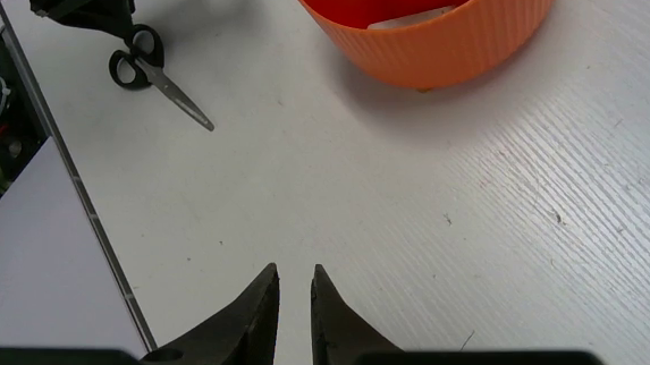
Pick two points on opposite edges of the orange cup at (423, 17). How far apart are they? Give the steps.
Physical size ≈ 12.5 cm
Endpoints: (313, 17), (543, 17)
Size in pixels = 543 - 313 = 230 px
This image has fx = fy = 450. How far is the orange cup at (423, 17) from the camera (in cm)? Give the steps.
Depth = focal length * physical size / size in pixels = 450 * 12.5 / 230 = 24.5 cm
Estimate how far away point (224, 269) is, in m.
0.349
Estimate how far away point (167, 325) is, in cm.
36.6
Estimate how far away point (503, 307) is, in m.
0.255
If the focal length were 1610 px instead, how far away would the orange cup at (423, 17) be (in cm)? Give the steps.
Depth = focal length * physical size / size in pixels = 1610 * 12.5 / 230 = 87.5 cm
